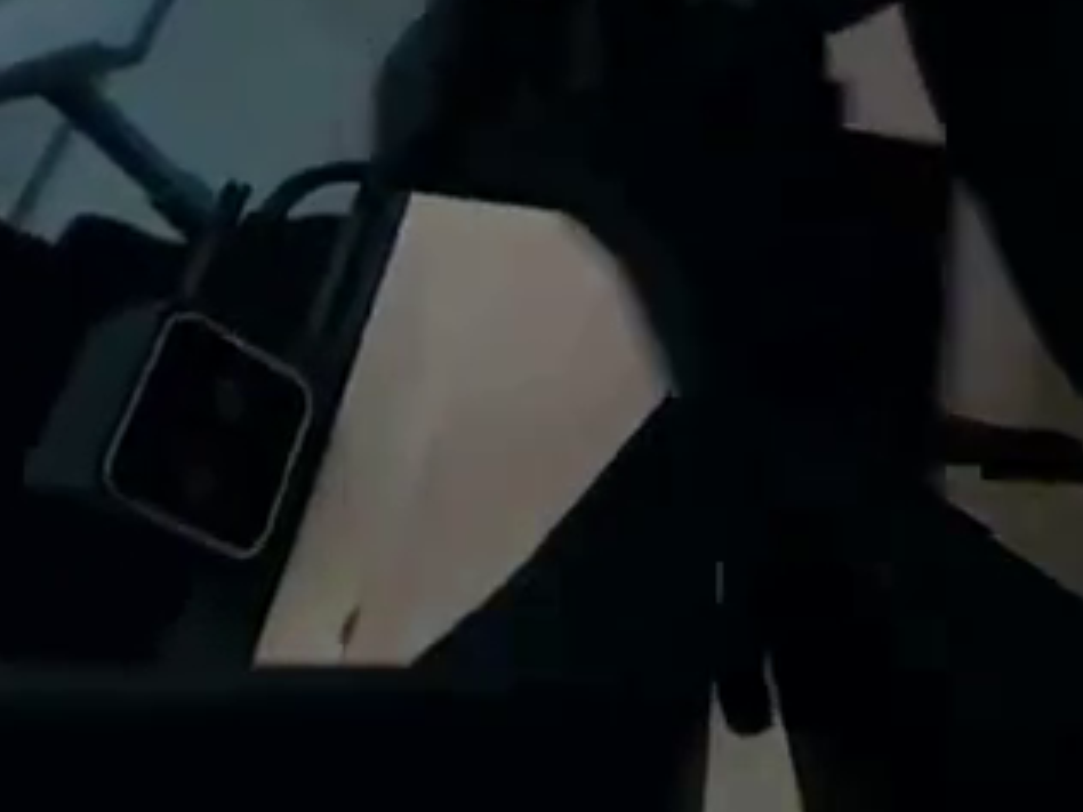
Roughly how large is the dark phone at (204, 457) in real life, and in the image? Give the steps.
Actual size ≈ 4.1 cm
Edges: (174, 529), (252, 346)
Apparent size = sqrt((252 - 174)^2 + (529 - 346)^2) = 199 px
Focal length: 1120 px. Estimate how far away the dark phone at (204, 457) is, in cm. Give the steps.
Depth = focal length * actual size / apparent size = 1120 * 4.1 / 199 = 23.1 cm
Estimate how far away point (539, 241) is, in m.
0.274
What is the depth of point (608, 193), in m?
0.125
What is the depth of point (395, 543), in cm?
24.4
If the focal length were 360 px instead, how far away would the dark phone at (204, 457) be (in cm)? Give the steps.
Depth = focal length * actual size / apparent size = 360 * 4.1 / 199 = 7.4 cm
